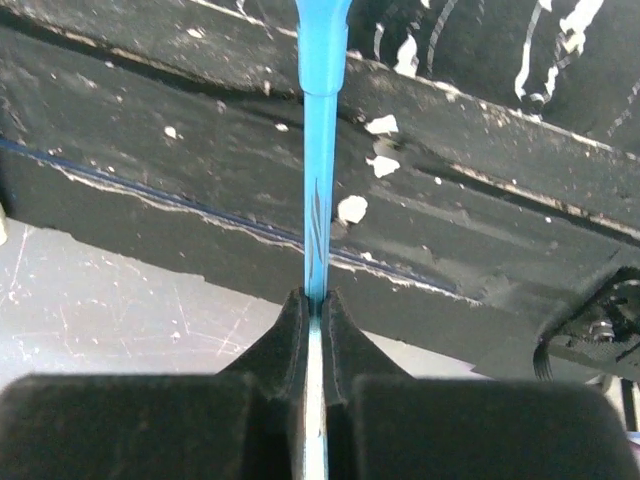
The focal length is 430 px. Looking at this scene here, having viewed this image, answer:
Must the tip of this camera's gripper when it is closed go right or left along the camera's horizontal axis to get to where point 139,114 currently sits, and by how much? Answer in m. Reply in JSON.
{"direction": "left", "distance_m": 0.080}

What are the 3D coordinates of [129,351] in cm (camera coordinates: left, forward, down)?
(15.3, 34.5, 8.9)

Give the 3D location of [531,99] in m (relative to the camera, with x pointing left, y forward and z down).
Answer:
(-0.077, 0.157, -0.051)

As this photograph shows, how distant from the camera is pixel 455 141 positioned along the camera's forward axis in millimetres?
177

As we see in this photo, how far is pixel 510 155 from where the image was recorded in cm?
17.6

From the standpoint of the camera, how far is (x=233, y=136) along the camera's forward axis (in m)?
0.19

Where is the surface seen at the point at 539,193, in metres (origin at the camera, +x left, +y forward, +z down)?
(-0.095, 0.186, -0.020)

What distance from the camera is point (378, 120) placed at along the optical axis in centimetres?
17.8

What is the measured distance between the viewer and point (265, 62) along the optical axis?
168 mm

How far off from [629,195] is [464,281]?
8.3 centimetres

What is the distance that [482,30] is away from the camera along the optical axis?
0.14 m

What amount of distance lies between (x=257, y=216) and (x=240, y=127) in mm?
49

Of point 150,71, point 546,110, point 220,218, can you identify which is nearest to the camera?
point 546,110

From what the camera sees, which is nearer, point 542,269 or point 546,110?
point 546,110

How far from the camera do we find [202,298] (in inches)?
10.89

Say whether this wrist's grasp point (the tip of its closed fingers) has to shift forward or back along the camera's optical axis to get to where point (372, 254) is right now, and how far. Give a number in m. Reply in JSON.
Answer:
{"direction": "forward", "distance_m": 0.076}

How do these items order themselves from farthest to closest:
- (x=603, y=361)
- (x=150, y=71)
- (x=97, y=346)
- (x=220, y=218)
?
(x=97, y=346)
(x=603, y=361)
(x=220, y=218)
(x=150, y=71)

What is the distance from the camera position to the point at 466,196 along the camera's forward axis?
194 millimetres

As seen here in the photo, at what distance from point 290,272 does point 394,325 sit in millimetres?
72

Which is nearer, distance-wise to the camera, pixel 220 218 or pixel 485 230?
pixel 485 230

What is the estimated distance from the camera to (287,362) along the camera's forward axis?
3.37 inches

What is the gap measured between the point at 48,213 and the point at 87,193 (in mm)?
36

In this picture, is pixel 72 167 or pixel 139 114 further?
pixel 72 167

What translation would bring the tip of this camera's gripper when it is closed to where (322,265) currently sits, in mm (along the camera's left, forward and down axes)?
(-1, -27, -14)

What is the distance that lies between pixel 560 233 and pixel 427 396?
195 mm

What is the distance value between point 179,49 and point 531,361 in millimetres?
255

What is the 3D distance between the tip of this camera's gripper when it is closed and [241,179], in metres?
0.09
